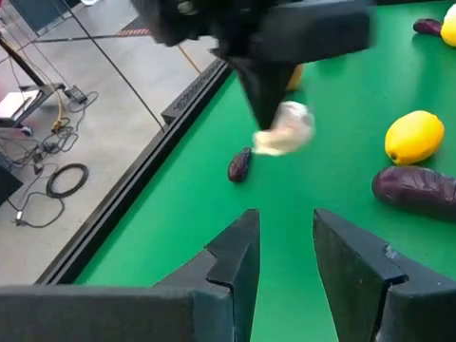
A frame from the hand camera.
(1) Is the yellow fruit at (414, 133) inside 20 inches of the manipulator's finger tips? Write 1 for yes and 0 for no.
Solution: 1
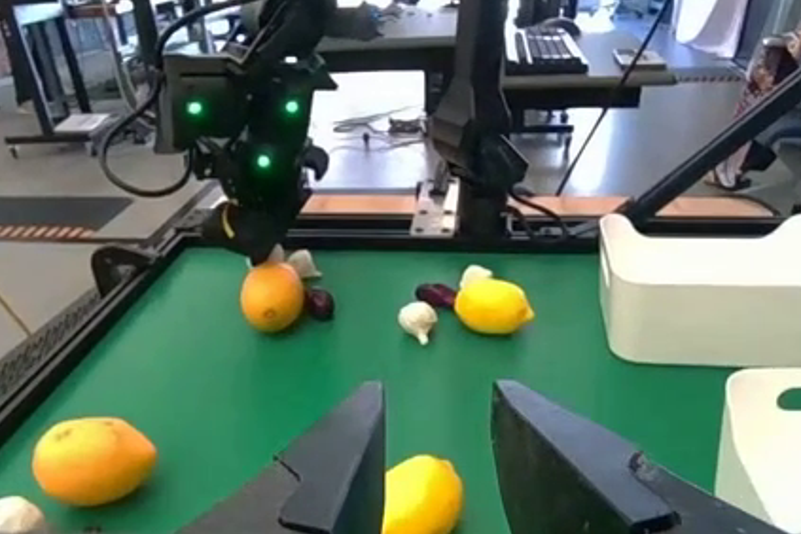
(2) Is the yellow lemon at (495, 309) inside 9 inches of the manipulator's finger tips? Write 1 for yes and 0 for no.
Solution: 0
